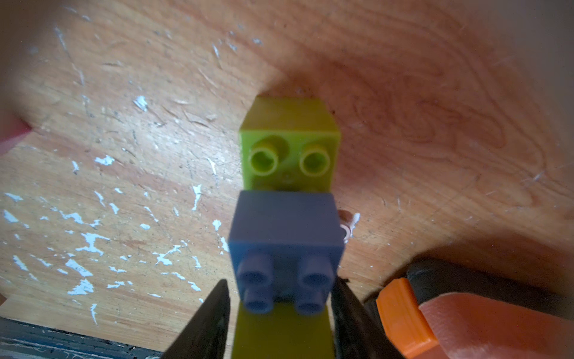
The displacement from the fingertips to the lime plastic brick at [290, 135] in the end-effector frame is 0.2 centimeters to the right, 7.1 centimeters up and 0.2 centimeters back.
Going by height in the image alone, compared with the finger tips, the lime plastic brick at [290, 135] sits higher.
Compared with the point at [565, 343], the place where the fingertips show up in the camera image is higher.
